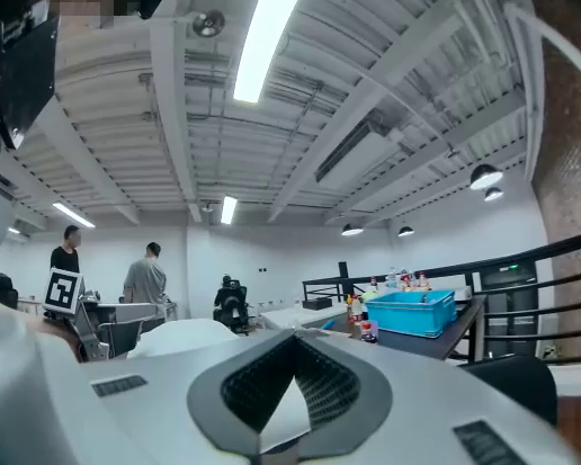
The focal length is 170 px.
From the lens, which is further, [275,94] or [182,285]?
[182,285]

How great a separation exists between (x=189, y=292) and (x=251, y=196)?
2.729 meters

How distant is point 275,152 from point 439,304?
276.1 centimetres

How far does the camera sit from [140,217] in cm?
360.1

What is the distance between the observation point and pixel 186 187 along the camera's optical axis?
2.529 metres

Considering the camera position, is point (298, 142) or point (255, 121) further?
point (298, 142)

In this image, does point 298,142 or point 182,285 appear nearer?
point 298,142

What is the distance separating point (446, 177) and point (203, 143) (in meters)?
5.471

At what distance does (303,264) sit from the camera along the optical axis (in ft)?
16.343

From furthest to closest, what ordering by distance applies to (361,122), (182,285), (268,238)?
(268,238) > (182,285) > (361,122)

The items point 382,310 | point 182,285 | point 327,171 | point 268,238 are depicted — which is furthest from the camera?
point 268,238

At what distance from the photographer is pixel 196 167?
2.627 meters

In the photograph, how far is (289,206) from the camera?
480.4 cm

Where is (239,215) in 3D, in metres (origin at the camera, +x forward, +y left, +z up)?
(4.637, 1.432, 0.481)

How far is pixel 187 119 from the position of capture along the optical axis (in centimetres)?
171.6

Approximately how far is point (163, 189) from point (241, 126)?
2268mm

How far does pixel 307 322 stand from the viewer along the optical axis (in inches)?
46.31

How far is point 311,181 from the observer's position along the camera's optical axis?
11.840 feet

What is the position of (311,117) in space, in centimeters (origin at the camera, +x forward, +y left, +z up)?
(200.8, -26.6, 151.8)

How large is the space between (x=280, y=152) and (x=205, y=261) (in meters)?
3.083

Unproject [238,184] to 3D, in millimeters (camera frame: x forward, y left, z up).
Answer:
(3365, 1075, 1002)

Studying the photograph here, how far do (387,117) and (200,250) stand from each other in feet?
15.051

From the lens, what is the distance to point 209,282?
12.556 feet
